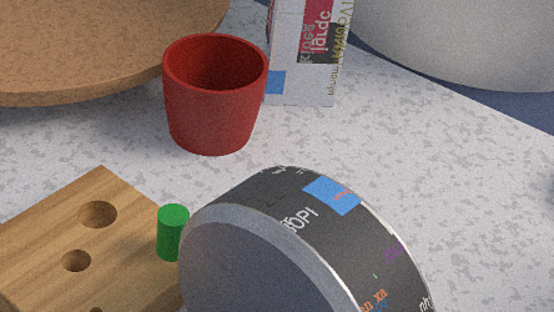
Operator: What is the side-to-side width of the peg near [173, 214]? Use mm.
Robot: 12
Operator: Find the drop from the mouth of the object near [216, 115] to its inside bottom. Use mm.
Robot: 33
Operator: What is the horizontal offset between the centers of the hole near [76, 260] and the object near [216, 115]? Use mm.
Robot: 114
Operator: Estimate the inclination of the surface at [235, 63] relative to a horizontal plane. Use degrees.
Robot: 85
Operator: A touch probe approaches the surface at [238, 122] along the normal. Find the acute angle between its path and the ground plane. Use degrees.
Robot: 7
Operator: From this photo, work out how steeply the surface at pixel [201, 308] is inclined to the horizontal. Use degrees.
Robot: 90
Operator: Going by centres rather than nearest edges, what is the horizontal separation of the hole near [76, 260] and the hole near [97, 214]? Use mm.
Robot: 25
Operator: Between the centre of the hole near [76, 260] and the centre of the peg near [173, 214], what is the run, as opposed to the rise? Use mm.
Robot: 36
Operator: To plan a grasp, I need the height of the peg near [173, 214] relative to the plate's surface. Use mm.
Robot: 19
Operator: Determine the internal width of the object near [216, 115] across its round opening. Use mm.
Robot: 44
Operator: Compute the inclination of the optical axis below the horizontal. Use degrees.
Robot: 40
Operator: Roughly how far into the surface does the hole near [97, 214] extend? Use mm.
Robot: 11
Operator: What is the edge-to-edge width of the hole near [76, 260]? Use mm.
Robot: 11
